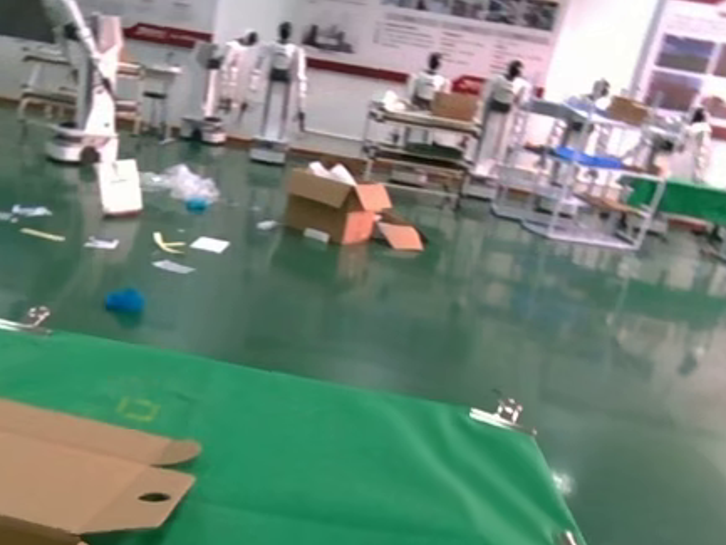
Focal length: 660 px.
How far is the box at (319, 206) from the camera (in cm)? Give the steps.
Actual size ≈ 60.5 cm
Endpoints: (289, 200), (374, 217)
Apparent size = √((374 − 289)² + (217 − 200)²) = 87 px
Distance = focal length × actual size ÷ apparent size = 660 × 60.5 ÷ 87 = 459.0 cm
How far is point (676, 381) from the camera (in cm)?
296.8
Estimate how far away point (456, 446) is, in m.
0.699
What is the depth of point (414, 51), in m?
6.271
